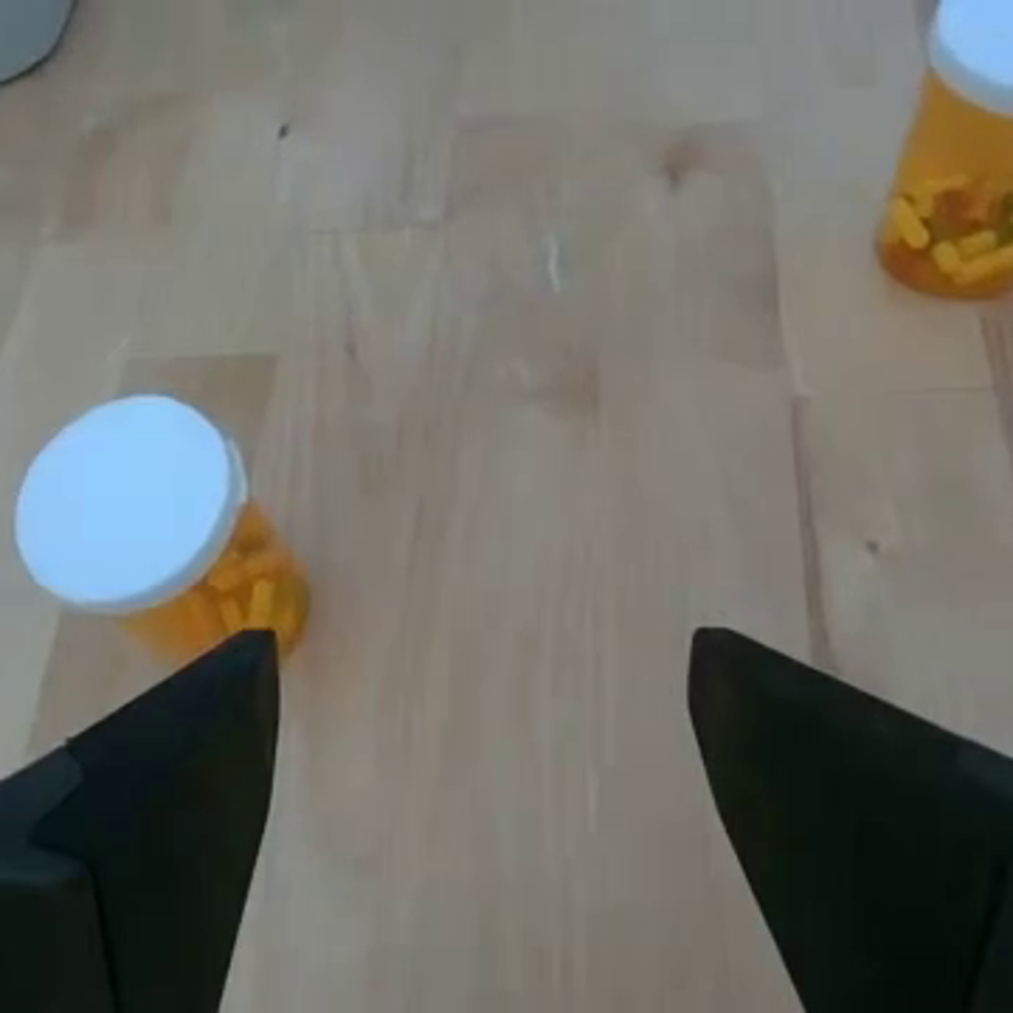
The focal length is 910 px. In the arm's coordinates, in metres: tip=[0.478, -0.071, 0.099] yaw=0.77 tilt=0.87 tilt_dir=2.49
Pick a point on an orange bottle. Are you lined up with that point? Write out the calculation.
Orange bottle: at (153, 530)
Going straight down, the gripper lands at: (536, 828)
Error right in the image ≈ -0.064 m
Error up in the image ≈ 0.044 m
Image right, in the arm's axes = (cos(yaw), sin(yaw)) = (cos(0.77), sin(0.77)) = (0.718, 0.696)
Image up, in the arm's axes = (-sin(yaw), cos(yaw)) = (-0.696, 0.718)
Move = error right · image right + error up · image up = -0.064 · (0.718, 0.696) + 0.044 · (-0.696, 0.718) = (-0.077, -0.013) m
Goal = tip + move = (0.478, -0.071) + (-0.077, -0.013) = (0.401, -0.084) m
Distance to move = √((-0.077)² + (-0.013)²) = 0.078 m
Lined up (within 0.02 m)? 0.078 ≥ 0.02, so no
